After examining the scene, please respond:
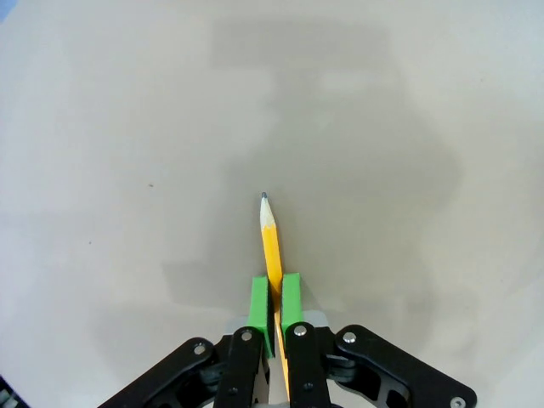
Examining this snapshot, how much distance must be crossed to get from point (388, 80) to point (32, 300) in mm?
281

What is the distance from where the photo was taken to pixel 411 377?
7.7cm

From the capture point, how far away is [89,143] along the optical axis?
0.455ft

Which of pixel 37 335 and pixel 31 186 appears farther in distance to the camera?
pixel 37 335

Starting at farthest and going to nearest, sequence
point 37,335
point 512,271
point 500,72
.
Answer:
point 37,335 > point 512,271 > point 500,72

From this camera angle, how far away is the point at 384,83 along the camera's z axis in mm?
120

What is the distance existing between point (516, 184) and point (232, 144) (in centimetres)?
14.8

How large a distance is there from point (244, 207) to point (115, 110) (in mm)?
81

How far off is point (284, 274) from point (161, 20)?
5.41 inches

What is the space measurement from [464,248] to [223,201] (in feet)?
0.417

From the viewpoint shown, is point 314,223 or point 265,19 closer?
point 265,19

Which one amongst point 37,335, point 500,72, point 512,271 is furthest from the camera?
point 37,335

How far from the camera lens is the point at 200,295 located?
0.163 metres

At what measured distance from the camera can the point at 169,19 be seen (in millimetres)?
116

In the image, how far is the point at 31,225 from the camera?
0.161 metres

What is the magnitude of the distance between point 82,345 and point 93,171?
147 mm

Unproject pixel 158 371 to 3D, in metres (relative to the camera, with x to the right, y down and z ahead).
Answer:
(-0.038, 0.053, 0.088)

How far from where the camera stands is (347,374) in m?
0.097

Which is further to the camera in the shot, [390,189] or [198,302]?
[198,302]

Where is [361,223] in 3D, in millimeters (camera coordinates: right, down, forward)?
(41, 6, 142)

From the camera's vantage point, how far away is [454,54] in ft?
0.363

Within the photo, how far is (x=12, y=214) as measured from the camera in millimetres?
160

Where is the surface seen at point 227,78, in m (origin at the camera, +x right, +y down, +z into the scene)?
(-0.020, -0.057, 0.124)
